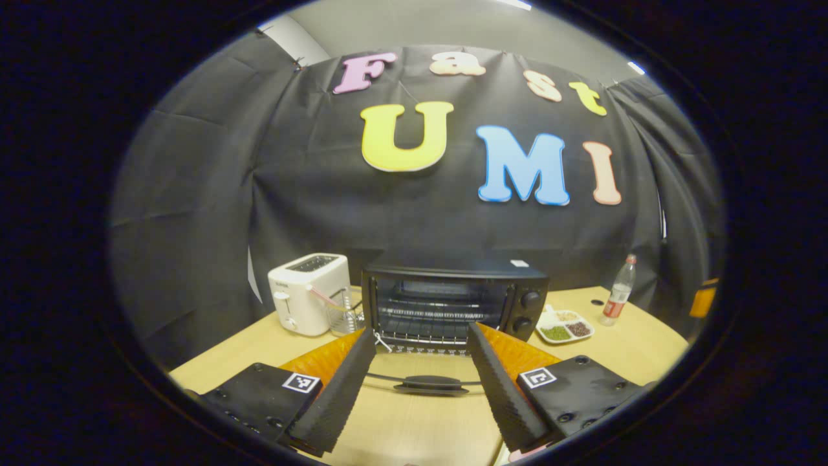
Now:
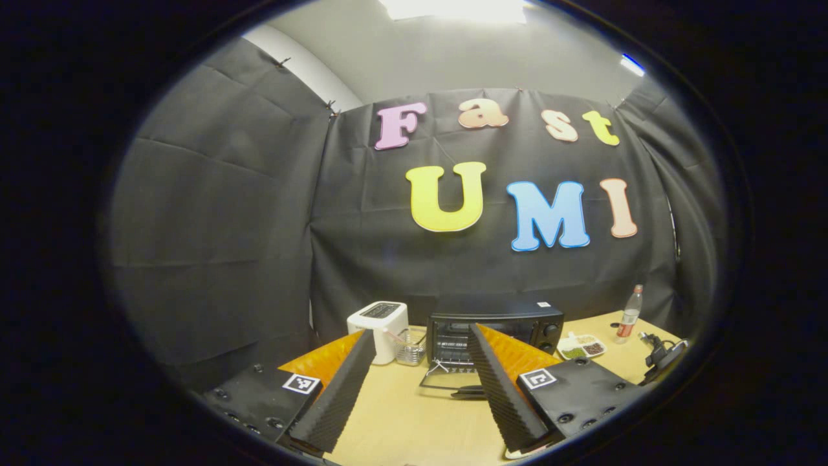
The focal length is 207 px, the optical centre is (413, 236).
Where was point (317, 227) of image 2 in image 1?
[259, 173]
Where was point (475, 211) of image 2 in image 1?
[437, 149]
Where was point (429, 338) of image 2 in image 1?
[366, 301]
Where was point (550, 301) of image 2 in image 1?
[527, 260]
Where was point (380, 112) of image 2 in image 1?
[346, 62]
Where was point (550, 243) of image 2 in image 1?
[524, 196]
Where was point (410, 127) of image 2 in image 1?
[375, 72]
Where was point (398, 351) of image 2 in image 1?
[334, 320]
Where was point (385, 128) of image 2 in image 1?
[348, 74]
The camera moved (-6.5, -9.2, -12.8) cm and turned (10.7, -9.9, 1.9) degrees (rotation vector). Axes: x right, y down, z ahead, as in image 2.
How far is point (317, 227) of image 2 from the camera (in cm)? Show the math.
In image 1: (259, 173)
Lens distortion: too large to triangulate
Depth ≈ 100.5 cm
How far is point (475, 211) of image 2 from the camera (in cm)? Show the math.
In image 1: (437, 149)
Lens distortion: too large to triangulate
Depth ≈ 80.9 cm
